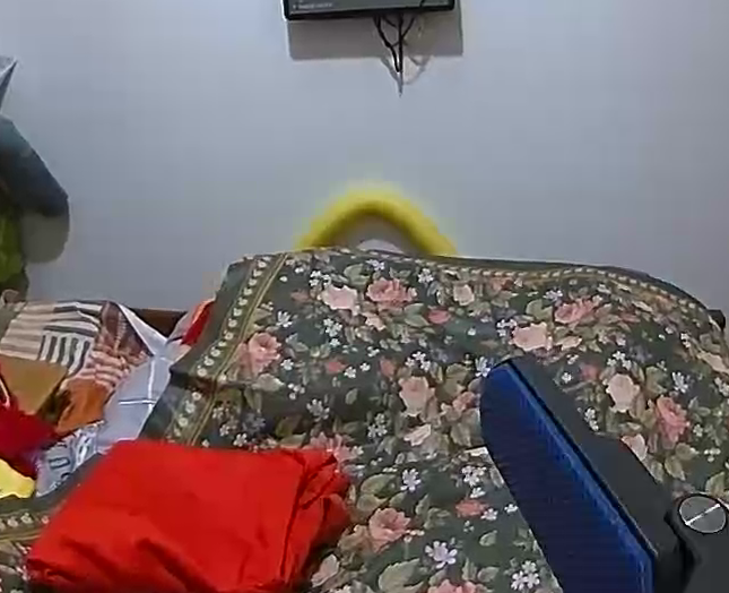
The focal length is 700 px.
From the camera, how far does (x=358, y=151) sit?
1.611 meters

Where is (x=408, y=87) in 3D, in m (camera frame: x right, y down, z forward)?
(0.110, -0.466, 1.539)

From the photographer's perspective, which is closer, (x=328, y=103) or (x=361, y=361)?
(x=361, y=361)

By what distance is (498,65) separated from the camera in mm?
1493

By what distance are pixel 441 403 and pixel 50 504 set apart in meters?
0.439

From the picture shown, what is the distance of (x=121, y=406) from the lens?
769mm

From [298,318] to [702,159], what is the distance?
46.16 inches

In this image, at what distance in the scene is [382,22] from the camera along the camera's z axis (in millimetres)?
1485

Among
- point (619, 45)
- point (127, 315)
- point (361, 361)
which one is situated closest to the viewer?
point (361, 361)

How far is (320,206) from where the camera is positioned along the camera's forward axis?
1674mm

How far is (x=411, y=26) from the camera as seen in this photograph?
148.1 centimetres

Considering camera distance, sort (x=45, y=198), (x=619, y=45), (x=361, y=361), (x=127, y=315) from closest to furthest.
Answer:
1. (x=361, y=361)
2. (x=127, y=315)
3. (x=619, y=45)
4. (x=45, y=198)

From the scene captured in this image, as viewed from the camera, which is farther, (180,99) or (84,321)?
(180,99)

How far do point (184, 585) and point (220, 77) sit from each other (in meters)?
1.329

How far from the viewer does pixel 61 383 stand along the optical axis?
980 mm

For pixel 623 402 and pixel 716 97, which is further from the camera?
pixel 716 97

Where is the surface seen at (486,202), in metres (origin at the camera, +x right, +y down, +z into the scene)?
(0.292, -0.212, 1.622)

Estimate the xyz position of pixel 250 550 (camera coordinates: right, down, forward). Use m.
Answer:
(-0.081, 0.206, 0.530)

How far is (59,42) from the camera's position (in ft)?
5.174

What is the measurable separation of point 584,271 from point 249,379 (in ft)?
1.644

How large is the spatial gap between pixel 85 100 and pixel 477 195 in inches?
40.07

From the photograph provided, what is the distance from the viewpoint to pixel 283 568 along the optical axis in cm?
51.2

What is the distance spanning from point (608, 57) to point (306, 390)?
111.6 cm
